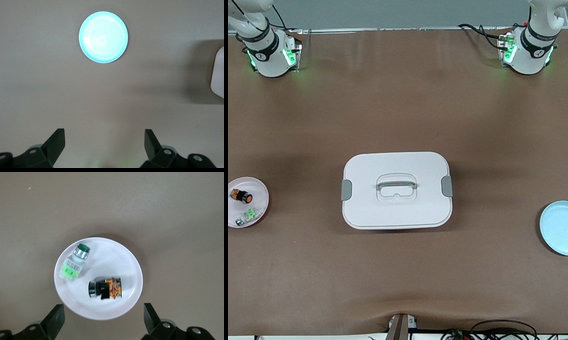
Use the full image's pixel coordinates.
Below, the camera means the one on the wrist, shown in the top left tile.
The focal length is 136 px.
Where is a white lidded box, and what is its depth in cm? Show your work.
Location: (218, 77)
Endpoints: (216, 52), (216, 95)
Apparent span = 95 - 52 = 43 px
Physical span ≈ 16.2 cm
Depth = focal length · physical span / apparent span = 136 · 16.2 / 43 = 51.2 cm
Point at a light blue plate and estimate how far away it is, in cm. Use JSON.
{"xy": [103, 36], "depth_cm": 52.1}
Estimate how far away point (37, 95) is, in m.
0.603
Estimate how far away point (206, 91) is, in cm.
55.4
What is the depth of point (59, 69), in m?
0.567
